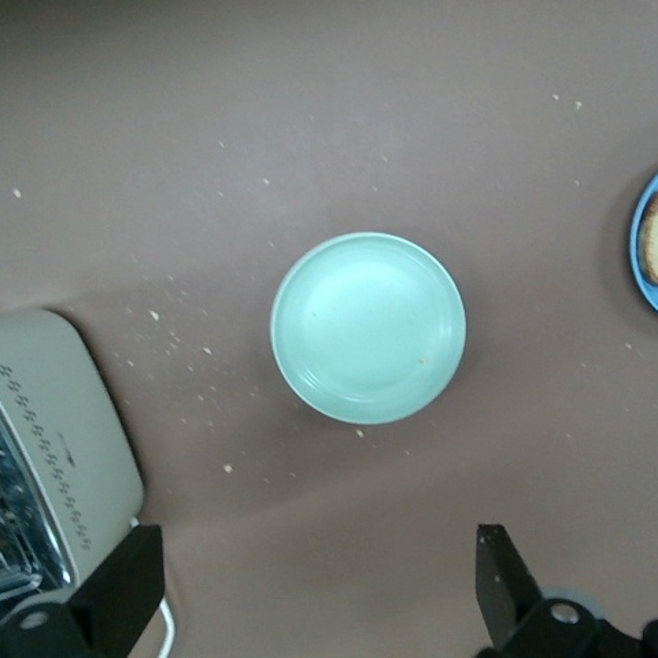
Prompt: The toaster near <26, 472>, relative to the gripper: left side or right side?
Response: left

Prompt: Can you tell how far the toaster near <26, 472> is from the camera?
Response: 15.6 in

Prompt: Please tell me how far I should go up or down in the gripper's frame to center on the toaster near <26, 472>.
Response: down 2.4 in

